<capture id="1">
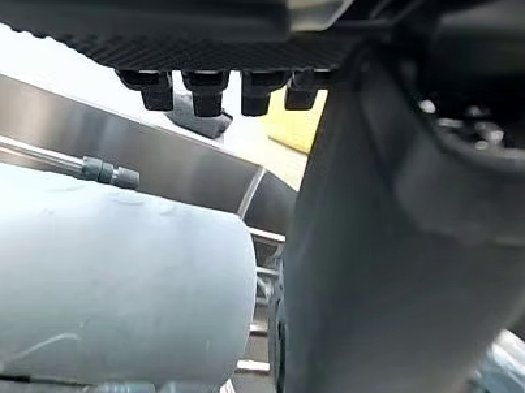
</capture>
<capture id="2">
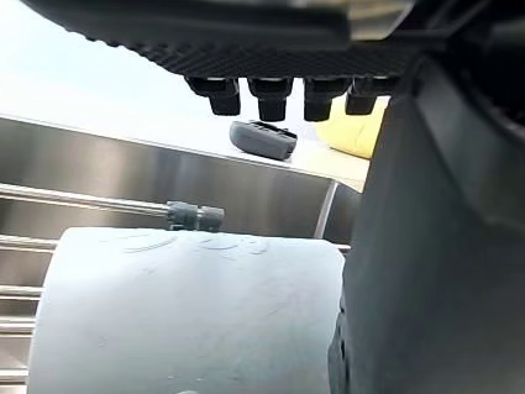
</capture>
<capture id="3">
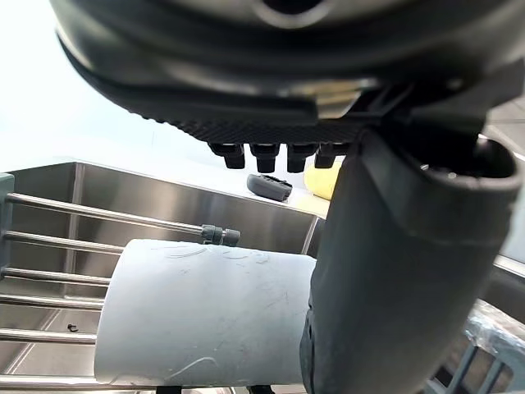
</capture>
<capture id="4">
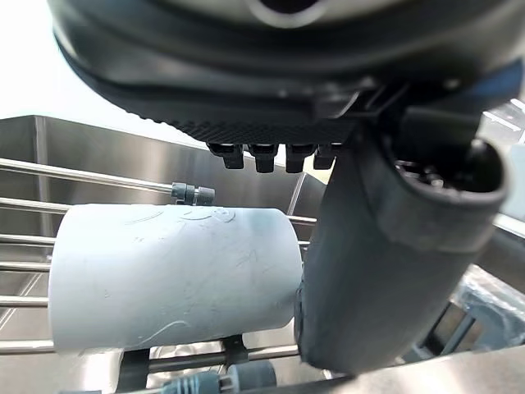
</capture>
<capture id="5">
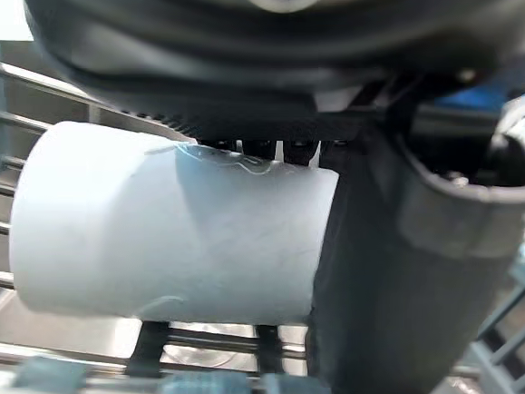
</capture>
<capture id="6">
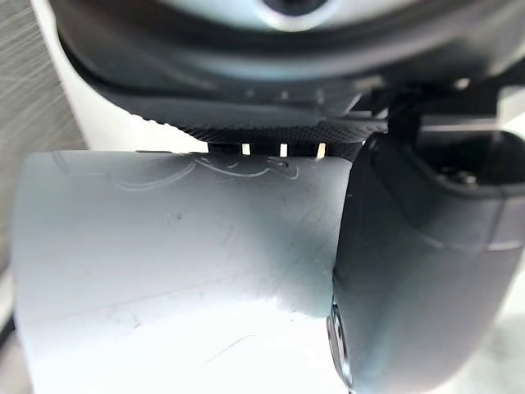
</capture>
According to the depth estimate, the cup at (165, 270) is 66 millimetres from the camera.
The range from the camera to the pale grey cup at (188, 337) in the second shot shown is 136 millimetres.
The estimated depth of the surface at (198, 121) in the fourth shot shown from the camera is 60 millimetres.
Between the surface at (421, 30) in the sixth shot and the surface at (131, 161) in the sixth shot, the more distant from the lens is the surface at (131, 161) in the sixth shot.
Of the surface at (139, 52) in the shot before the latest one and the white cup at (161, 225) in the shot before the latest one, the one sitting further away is the white cup at (161, 225) in the shot before the latest one.
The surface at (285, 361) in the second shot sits 139 millimetres from the camera.
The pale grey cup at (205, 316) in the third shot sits 121 millimetres from the camera.
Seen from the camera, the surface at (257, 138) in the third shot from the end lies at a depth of 72 millimetres.
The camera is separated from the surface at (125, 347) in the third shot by 111 millimetres.
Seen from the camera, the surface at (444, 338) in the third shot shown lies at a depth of 62 millimetres.
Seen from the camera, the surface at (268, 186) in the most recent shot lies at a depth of 84 millimetres.
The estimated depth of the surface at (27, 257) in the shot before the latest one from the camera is 69 millimetres.
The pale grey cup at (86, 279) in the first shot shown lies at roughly 139 millimetres from the camera.
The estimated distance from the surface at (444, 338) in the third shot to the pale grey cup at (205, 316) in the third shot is 99 millimetres.
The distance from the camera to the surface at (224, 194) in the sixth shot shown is 79 millimetres.
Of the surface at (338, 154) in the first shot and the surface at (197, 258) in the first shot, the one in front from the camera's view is the surface at (338, 154) in the first shot.
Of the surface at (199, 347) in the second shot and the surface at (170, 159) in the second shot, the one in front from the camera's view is the surface at (199, 347) in the second shot.
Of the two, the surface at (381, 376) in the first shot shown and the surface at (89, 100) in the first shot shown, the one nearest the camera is the surface at (381, 376) in the first shot shown.
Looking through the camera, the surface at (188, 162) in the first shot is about 429 millimetres away.
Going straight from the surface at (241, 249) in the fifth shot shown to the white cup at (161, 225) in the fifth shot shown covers 23 millimetres.
